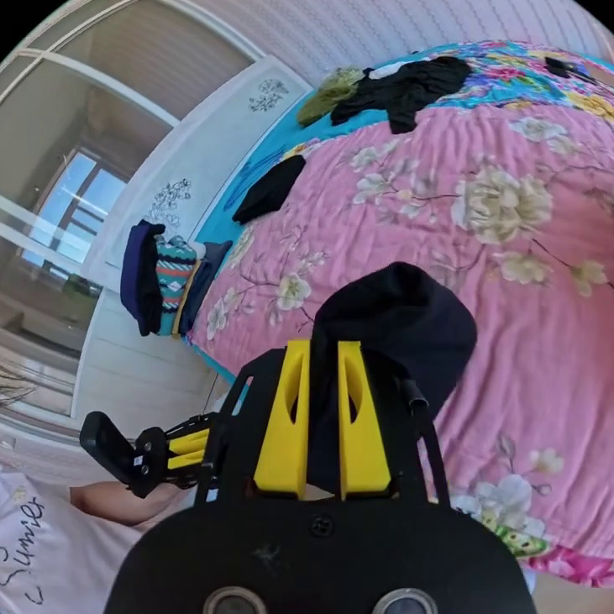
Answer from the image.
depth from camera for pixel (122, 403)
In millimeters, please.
1204
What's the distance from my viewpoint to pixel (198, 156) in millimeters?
1195
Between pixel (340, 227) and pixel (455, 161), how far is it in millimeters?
299
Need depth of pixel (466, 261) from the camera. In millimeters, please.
308
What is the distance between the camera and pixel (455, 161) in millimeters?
392
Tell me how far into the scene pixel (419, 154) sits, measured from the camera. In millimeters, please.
464
